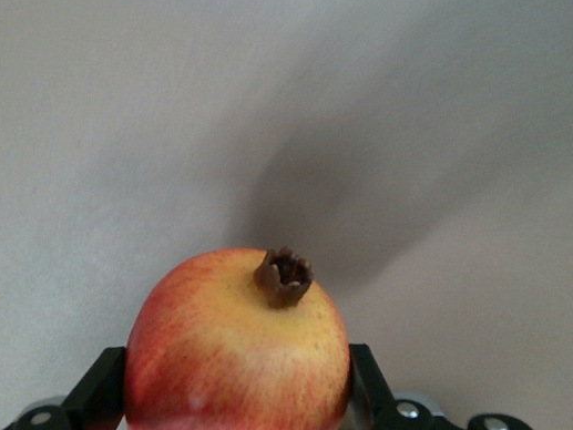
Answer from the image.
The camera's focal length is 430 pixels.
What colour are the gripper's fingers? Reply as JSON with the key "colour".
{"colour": "black"}
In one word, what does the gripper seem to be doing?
Grasping
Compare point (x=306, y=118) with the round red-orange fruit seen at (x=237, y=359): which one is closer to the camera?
Looking at point (x=306, y=118) and the round red-orange fruit seen at (x=237, y=359), the camera sits closer to the round red-orange fruit seen at (x=237, y=359).
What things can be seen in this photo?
A pomegranate, two black gripper fingers and a plain pale grey surface behind them are in view.
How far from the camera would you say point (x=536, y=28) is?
The z-distance from the camera to point (x=536, y=28) is 179mm.
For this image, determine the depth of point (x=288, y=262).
The range from the camera to point (x=288, y=262) is 140mm.
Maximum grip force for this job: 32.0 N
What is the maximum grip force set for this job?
The maximum grip force is set to 32.0 N.
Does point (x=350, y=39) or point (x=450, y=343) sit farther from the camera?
Comparing point (x=450, y=343) and point (x=350, y=39), the more distant object is point (x=450, y=343).
